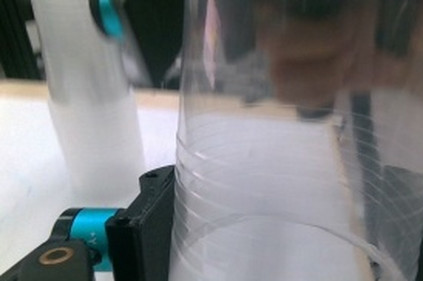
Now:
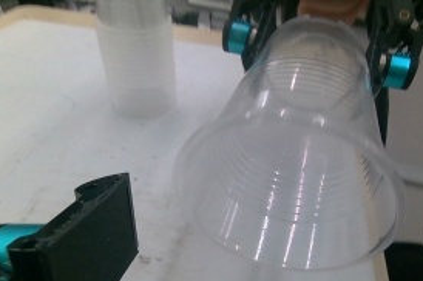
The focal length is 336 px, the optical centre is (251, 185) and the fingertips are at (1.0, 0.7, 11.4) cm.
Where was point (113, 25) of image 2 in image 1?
[68, 103]
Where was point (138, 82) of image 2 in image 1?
[101, 160]
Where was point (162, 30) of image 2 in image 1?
[124, 104]
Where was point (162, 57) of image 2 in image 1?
[126, 132]
